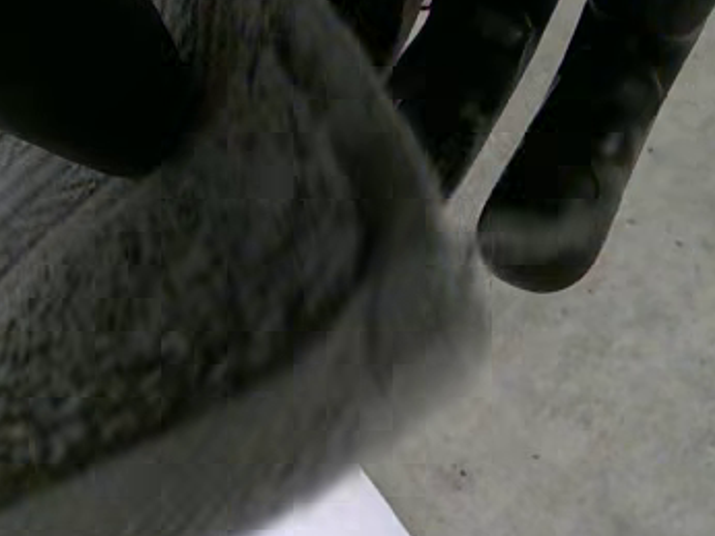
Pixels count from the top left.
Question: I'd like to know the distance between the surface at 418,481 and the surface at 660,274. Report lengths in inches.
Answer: Estimated: 11 inches.

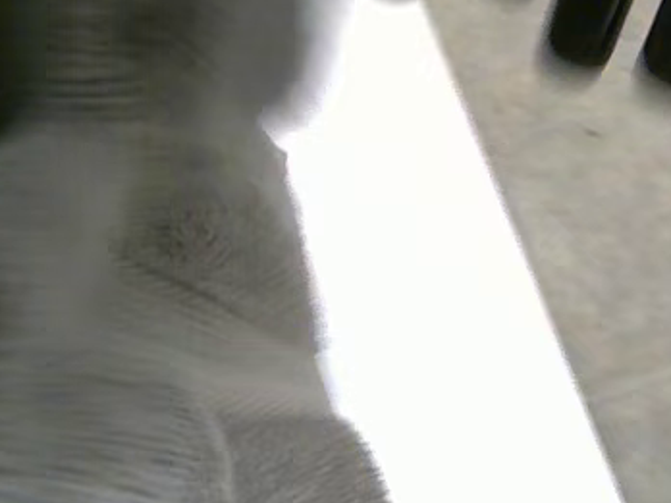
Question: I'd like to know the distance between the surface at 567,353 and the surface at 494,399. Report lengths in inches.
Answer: Estimated: 8 inches.

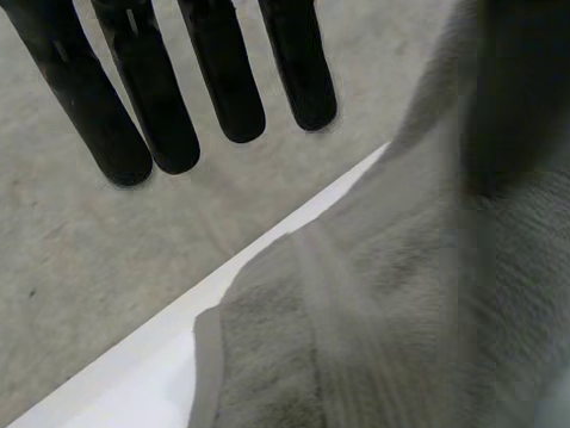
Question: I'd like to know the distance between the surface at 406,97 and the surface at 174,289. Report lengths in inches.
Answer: Estimated: 18 inches.

